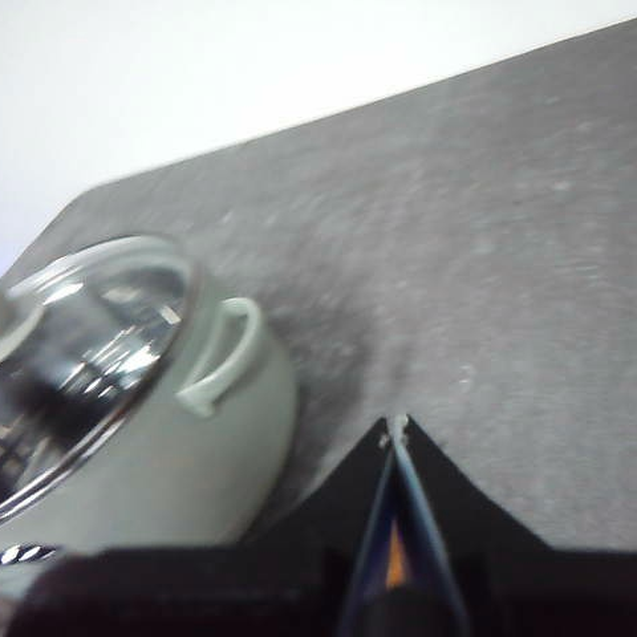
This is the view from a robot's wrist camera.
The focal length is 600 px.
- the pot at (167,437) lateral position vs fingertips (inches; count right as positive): -4.7
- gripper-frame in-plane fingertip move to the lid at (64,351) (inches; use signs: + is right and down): -9.8, +4.6
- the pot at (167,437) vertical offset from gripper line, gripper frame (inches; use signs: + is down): +4.0
